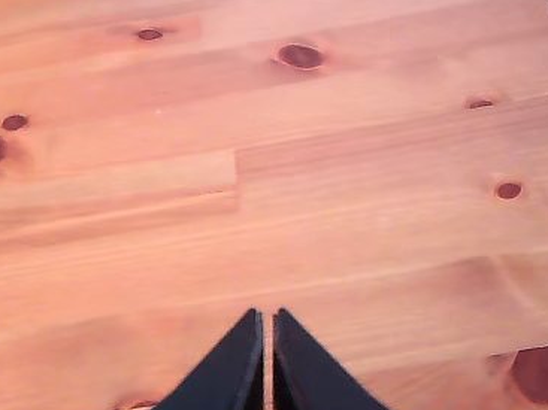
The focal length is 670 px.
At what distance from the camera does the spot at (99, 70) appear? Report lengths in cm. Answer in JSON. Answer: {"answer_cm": 42.2}
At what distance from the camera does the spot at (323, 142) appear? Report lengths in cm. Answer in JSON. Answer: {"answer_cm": 35.7}
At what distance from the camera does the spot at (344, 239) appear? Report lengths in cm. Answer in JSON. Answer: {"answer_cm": 31.5}
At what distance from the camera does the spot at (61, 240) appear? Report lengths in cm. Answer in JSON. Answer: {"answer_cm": 33.6}
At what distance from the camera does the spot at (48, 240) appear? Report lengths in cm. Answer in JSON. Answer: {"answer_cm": 33.7}
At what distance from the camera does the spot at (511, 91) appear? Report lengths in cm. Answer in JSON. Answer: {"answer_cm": 36.3}
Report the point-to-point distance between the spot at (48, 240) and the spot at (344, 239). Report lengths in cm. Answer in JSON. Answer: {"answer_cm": 14.8}
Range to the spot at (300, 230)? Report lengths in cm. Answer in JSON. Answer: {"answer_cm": 32.1}
